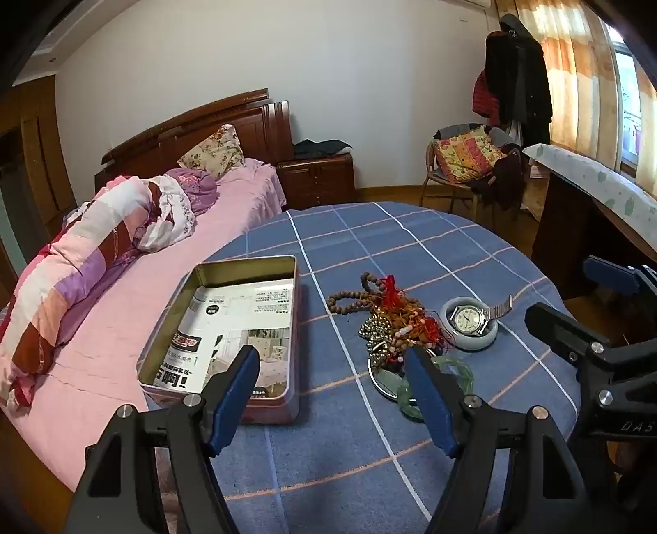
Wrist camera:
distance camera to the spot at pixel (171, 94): 134.5 cm.
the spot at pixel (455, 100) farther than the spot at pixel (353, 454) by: 142.5 cm.
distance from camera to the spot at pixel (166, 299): 57.6 cm.
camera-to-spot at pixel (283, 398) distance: 17.1 cm.
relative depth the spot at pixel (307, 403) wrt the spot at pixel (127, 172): -131.6 cm.
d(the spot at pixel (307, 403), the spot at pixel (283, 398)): 4.8 cm.
